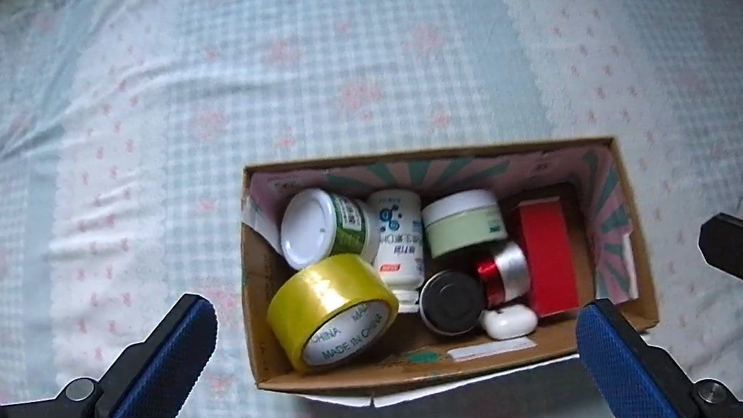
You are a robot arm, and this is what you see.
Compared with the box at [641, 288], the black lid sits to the left in the photo.
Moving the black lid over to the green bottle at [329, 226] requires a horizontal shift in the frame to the left.
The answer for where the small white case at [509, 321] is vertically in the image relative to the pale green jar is down.
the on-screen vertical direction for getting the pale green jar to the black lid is down
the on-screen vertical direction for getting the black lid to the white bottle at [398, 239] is up
